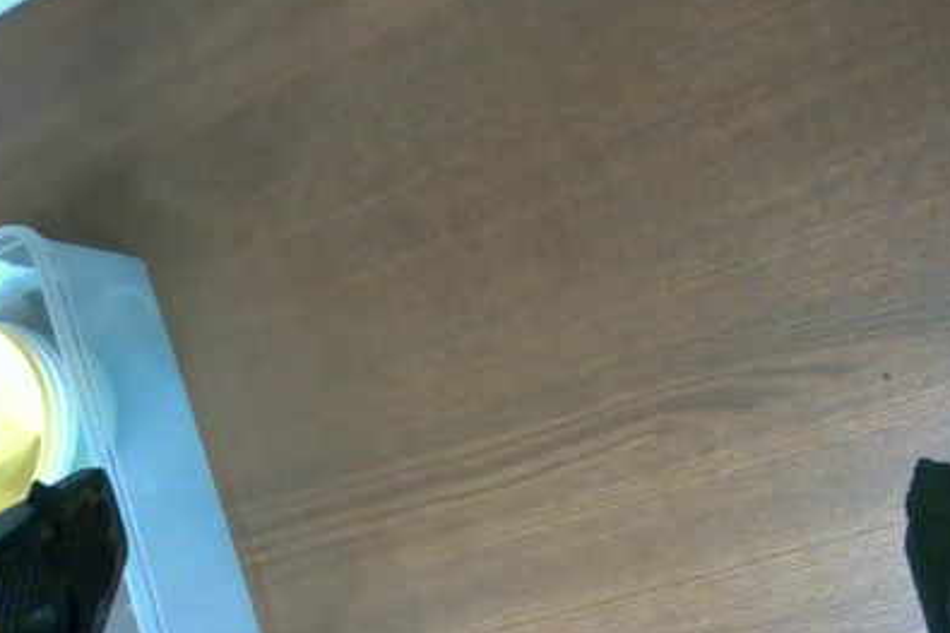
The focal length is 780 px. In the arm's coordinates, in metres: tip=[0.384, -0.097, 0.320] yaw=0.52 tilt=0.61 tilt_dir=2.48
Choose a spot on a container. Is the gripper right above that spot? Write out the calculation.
Container: pixel (61, 290)
Where the gripper would land: (659, 369)
Offset right in the image ≈ -0.300 m
Offset up in the image ≈ 0.039 m
Image right, in the arm's axes = (cos(yaw), sin(yaw)) = (cos(0.52), sin(0.52)) = (0.868, 0.497)
Image up, in the arm's axes = (-sin(yaw), cos(yaw)) = (-0.497, 0.868)
Move = offset right · image right + offset up · image up = -0.300 · (0.868, 0.497) + 0.039 · (-0.497, 0.868) = (-0.280, -0.115) m
Goal = tip + move = (0.384, -0.097) + (-0.280, -0.115) = (0.104, -0.212) m
Length of the move = √((-0.280)² + (-0.115)²) = 0.303 m
Lined up (within 0.02 m)? 0.303 ≥ 0.02, so no
